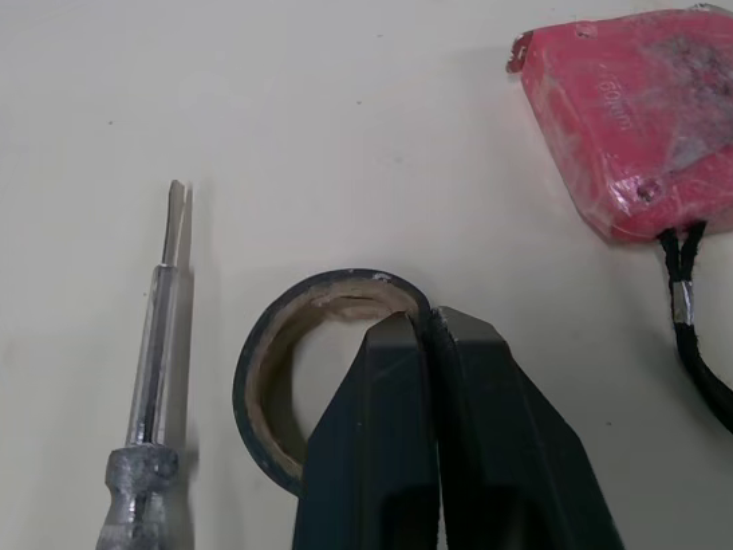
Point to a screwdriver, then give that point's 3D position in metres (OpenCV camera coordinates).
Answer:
(145, 503), at (-0.041, 0.042, 0.096)

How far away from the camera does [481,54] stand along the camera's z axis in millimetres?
149

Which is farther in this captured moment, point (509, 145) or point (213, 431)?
point (509, 145)

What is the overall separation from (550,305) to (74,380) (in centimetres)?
10.4

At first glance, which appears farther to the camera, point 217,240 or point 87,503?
point 217,240

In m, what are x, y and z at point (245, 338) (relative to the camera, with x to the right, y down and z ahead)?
(-0.026, 0.014, 0.114)

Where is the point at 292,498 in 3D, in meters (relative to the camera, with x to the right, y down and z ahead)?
(-0.014, 0.043, 0.100)

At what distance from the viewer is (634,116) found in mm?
116

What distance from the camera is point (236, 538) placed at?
0.097 metres

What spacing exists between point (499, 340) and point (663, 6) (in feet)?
0.453

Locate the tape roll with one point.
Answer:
(265, 393)

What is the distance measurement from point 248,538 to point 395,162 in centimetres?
9.1

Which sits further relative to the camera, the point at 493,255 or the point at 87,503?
the point at 493,255

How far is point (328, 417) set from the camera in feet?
0.229

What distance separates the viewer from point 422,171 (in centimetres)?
13.2

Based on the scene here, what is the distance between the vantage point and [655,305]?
4.52 inches

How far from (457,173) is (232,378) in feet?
0.238

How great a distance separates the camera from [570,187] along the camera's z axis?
123mm

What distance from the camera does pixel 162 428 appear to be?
4.10 inches
